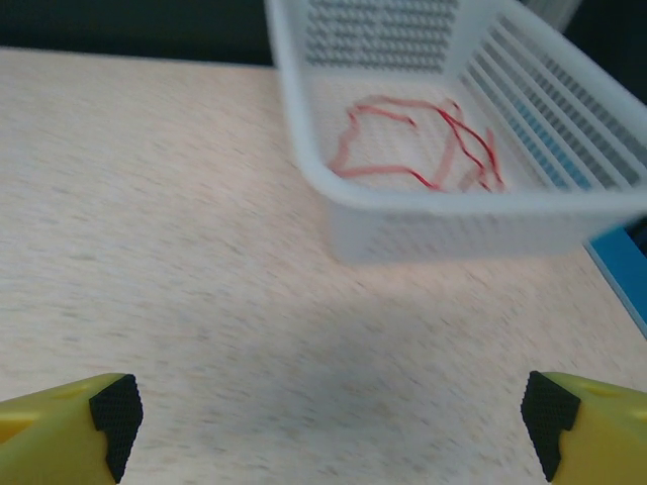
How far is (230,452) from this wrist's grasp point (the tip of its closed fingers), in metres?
0.140

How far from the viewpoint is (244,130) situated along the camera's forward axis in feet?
1.241

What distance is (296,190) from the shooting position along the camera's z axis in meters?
0.335

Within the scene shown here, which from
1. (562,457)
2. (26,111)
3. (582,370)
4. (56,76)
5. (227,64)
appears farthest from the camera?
(227,64)

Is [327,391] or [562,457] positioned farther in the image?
[327,391]

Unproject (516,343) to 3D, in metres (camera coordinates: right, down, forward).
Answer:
(0.130, 0.066, 0.268)

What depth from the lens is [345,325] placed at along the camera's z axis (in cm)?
25.9

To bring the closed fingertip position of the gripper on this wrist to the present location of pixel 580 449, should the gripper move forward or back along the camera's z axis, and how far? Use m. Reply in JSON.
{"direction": "back", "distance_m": 0.018}

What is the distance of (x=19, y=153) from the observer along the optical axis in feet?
1.050

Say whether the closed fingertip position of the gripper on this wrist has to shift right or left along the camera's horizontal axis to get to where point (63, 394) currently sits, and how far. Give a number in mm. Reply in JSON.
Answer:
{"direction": "left", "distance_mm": 55}

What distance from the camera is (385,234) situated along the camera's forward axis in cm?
23.9

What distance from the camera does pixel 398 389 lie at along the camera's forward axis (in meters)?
0.236

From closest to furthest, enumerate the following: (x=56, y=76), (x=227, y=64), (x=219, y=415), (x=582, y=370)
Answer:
(x=219, y=415), (x=582, y=370), (x=56, y=76), (x=227, y=64)

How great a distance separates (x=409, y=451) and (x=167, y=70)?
434mm

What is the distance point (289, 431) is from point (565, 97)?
13.59 inches

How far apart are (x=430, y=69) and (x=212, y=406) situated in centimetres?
43.9

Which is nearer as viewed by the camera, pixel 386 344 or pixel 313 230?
pixel 386 344

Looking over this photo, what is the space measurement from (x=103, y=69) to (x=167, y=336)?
13.12 inches

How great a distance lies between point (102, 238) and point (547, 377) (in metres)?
0.283

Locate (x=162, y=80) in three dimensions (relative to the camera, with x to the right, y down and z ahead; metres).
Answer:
(-0.173, -0.177, 0.418)

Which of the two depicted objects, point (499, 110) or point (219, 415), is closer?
point (219, 415)

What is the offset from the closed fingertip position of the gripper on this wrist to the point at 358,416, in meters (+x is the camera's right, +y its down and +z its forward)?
(0.017, 0.062, 0.130)

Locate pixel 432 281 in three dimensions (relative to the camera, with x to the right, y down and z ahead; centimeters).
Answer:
(7.9, 2.6, 29.2)

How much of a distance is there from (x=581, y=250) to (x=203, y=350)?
31.4 cm

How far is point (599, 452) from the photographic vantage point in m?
0.069

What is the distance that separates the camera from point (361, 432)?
21.7 cm

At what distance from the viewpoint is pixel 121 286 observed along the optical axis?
0.837ft
